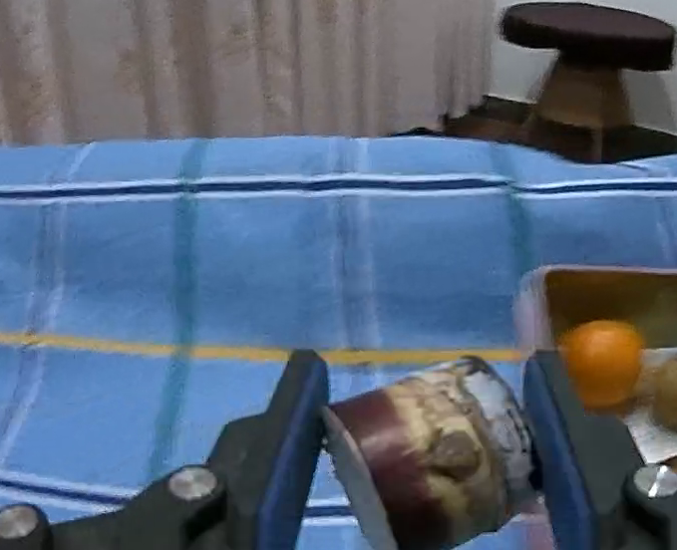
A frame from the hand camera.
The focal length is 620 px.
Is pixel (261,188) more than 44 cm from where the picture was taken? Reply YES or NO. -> NO
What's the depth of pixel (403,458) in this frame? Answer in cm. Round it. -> approximately 10 cm
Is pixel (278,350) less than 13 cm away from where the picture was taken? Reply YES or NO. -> NO
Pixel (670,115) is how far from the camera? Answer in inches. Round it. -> approximately 84 in
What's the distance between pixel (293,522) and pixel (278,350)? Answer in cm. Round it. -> approximately 18 cm
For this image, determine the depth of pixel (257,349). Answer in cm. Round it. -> approximately 27 cm
